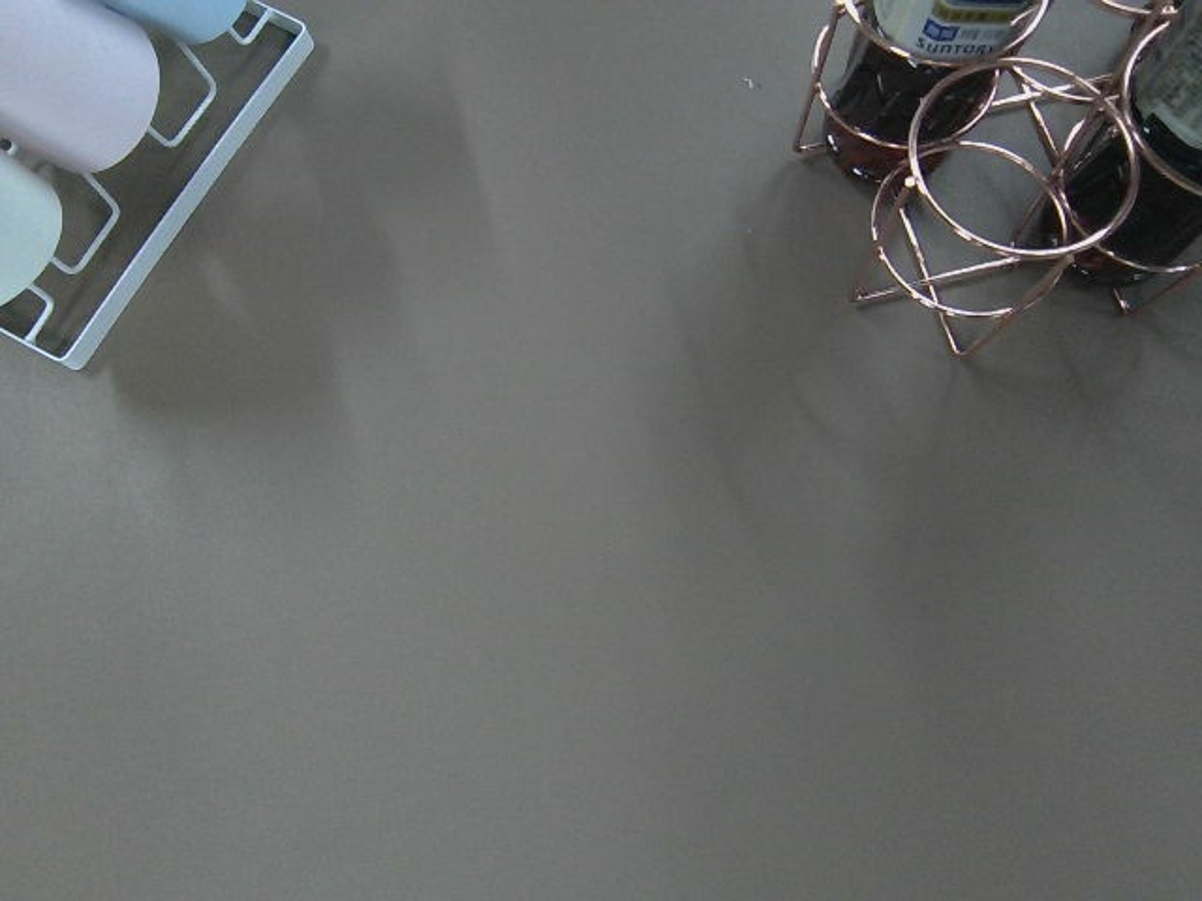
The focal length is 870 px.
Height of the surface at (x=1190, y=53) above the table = 13.7 centimetres
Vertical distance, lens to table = 41.7 centimetres
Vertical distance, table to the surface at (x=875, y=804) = 0.0 centimetres
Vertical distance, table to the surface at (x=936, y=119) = 6.7 centimetres
